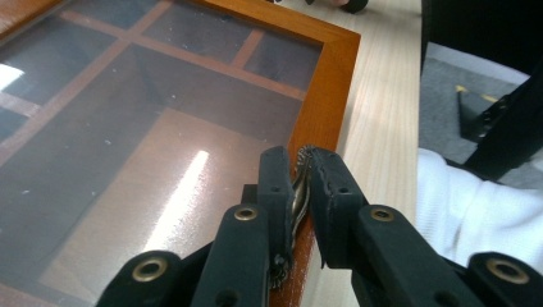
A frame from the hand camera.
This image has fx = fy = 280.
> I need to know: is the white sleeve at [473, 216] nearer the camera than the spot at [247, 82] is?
No
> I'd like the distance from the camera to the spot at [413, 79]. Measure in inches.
Approximately 10.7 inches
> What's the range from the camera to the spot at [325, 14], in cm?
Approximately 30.6 centimetres
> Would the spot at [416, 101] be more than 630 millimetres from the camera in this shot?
No
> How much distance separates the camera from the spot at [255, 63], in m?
Approximately 0.191 metres
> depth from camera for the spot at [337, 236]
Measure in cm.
Approximately 7.8 centimetres
